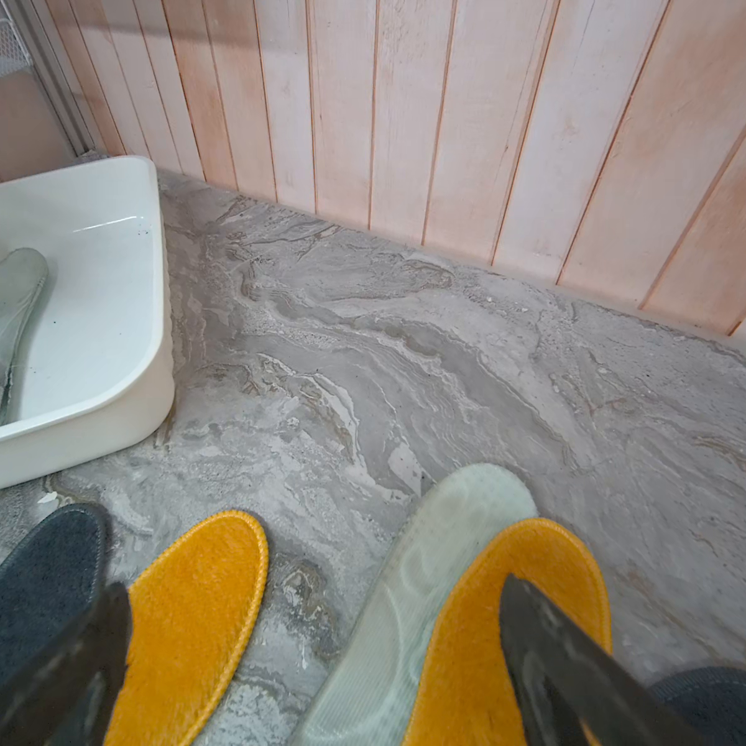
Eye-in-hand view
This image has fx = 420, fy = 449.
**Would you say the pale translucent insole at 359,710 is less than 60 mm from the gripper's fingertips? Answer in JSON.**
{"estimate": false}

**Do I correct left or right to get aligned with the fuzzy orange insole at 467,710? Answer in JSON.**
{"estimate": "right"}

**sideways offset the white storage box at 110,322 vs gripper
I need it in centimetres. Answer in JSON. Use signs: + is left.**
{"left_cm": 20.9}

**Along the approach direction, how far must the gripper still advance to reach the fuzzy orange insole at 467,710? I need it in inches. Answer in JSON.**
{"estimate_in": 1.9}

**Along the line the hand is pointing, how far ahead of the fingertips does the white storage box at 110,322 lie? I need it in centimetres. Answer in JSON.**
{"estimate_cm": 32.1}

